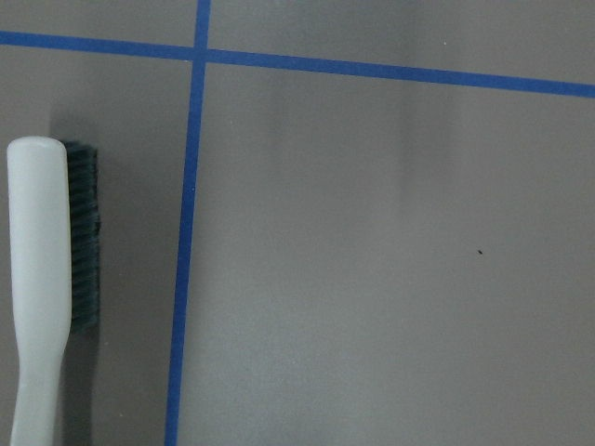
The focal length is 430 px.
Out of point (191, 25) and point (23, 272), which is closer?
point (23, 272)

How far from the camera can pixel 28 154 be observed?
0.283 meters

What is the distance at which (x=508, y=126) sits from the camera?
33.8 cm

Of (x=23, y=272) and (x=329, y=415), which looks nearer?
(x=23, y=272)

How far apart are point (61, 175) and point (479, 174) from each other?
12.09 inches

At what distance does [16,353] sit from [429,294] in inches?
13.16

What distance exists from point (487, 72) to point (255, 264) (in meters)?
0.236

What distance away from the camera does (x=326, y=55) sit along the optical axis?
333 mm

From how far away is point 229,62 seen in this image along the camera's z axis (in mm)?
332

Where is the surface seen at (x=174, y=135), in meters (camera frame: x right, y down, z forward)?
(-0.097, -0.067, 0.334)

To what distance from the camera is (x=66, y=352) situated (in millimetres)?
343

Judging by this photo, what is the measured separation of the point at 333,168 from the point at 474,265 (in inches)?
5.41

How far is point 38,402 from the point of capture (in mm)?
285

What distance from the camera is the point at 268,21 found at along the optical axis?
330mm

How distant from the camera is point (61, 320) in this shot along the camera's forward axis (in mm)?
294

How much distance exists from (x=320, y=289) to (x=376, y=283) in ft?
0.150

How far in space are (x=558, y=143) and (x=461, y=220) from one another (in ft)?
0.320

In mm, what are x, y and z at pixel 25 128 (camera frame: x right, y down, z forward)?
(-212, -72, 332)

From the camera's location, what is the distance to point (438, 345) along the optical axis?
0.348 metres

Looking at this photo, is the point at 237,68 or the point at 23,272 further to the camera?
the point at 237,68

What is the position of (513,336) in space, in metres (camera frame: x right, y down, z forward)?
(0.174, 0.094, 0.349)
